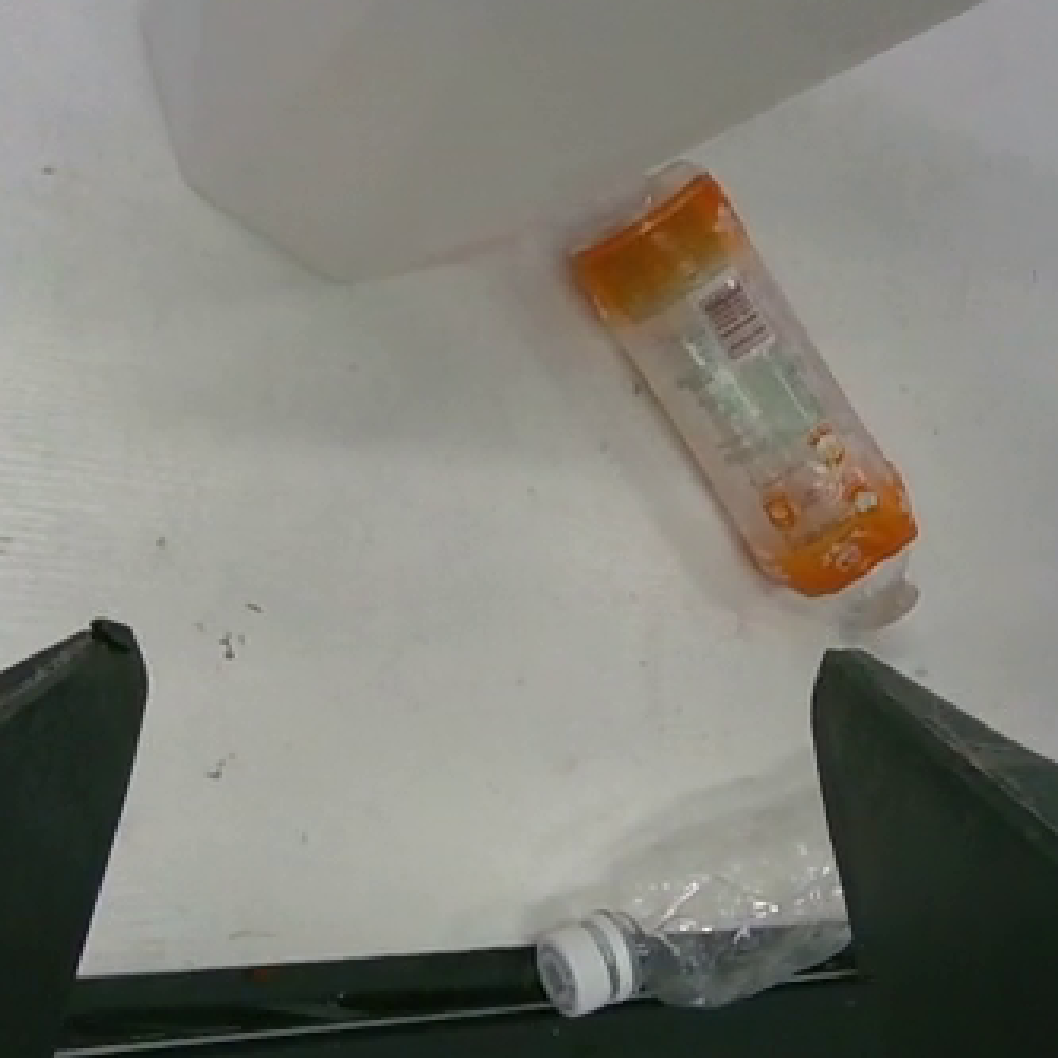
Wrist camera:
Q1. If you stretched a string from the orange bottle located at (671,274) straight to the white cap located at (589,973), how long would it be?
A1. approx 253 millimeters

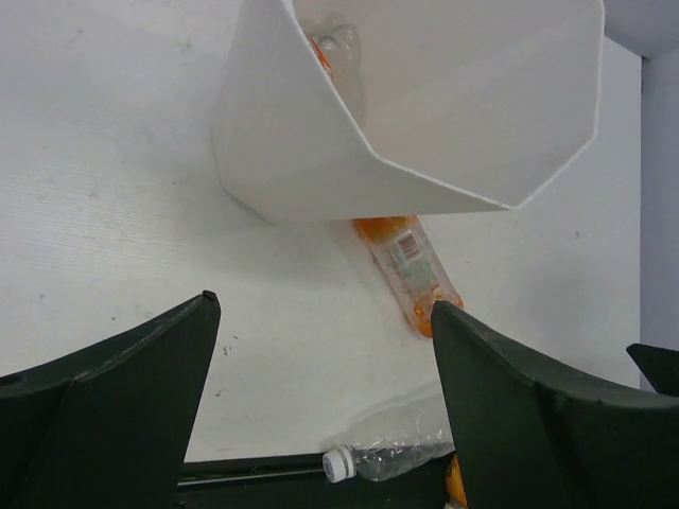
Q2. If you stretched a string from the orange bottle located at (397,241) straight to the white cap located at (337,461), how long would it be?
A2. approx 238 millimeters

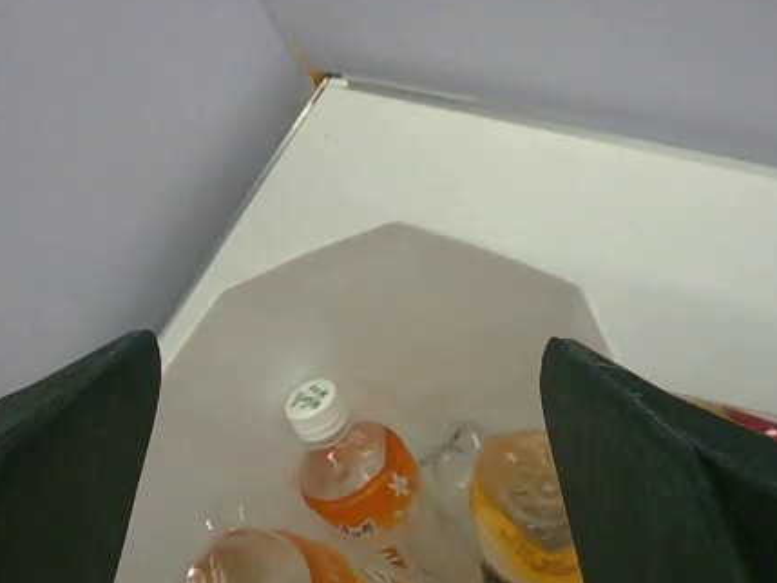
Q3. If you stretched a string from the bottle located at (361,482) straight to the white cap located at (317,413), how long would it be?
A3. approx 44 millimeters

